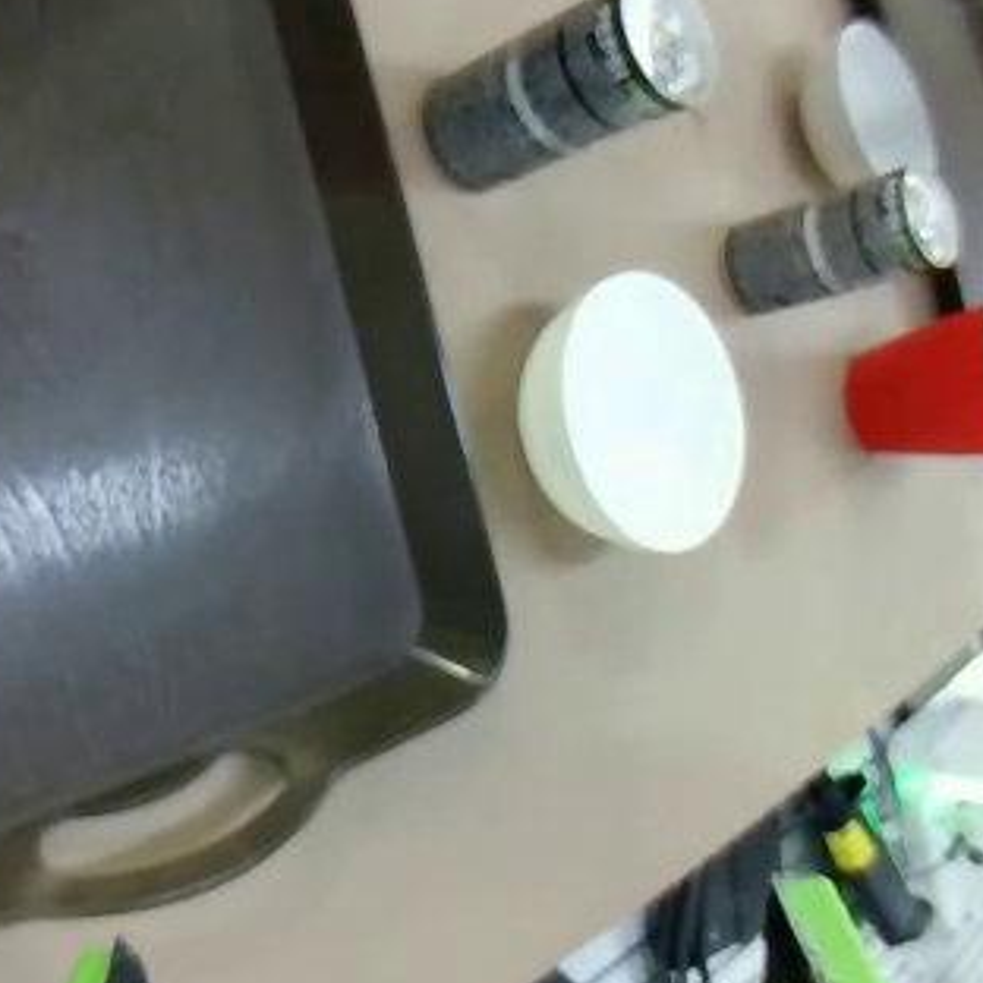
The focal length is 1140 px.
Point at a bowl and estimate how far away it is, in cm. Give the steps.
Location: (634, 433)
Edge pixels: (633, 272), (633, 546)
Size in pixels = 546 − 272 = 274 px
Physical size ≈ 11.1 cm
Distance from the camera = focal length × physical size / size in pixels = 1140 × 11.1 / 274 = 46.2 cm
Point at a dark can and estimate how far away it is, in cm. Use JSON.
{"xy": [628, 55], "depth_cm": 36.5}
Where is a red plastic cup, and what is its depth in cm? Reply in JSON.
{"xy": [968, 382], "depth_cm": 53.4}
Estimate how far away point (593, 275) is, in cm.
50.2
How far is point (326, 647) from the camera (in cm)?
40.4
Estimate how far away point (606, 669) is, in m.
0.481
